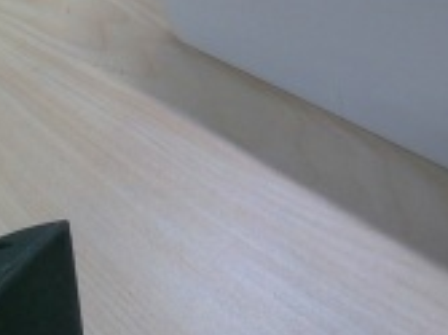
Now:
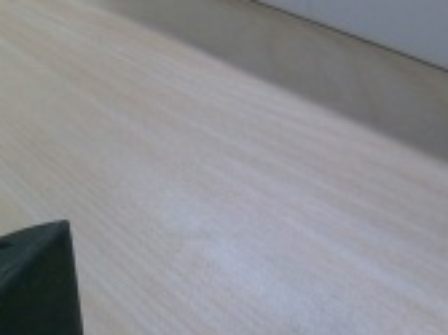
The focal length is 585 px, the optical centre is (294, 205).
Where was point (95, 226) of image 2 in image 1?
[123, 334]
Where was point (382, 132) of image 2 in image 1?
[414, 250]
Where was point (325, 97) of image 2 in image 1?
[356, 206]
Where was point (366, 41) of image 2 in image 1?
[396, 145]
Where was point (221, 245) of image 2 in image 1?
out of view
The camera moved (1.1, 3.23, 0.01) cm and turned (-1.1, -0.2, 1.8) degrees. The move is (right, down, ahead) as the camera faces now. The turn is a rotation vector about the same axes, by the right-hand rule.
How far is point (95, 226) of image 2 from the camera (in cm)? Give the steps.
Match in image 1: (123, 334)
Lens distortion: small
With the camera's turn undone = (123, 334) rotated by (1.1, 0.2, -1.8) degrees = (130, 327)
Shift in y = 327 − 226 = 101 px
Pixels from centre = 327 − 205 = 122 px
Depth = (focal length × move down − pixels from centre × move ahead) ÷ shift = (585 × 3.23 − 122 × 0.01) ÷ 101 = (1889.55 − 1.22) ÷ 101 = 1888.33 ÷ 101 = 18.7 cm
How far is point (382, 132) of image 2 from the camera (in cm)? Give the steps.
Match in image 1: (414, 250)
Lens distortion: small
With the camera's turn undone = (414, 250) rotated by (1.1, 0.2, -1.8) degrees = (417, 235)
Shift in y = 235 − 132 = 103 px
Pixels from centre = 235 − 205 = 30 px
Depth = (focal length × move down − pixels from centre × move ahead) ÷ shift = (585 × 3.23 − 30 × 0.01) ÷ 103 = (1889.55 − 0.3) ÷ 103 = 1889.25 ÷ 103 = 18.3 cm
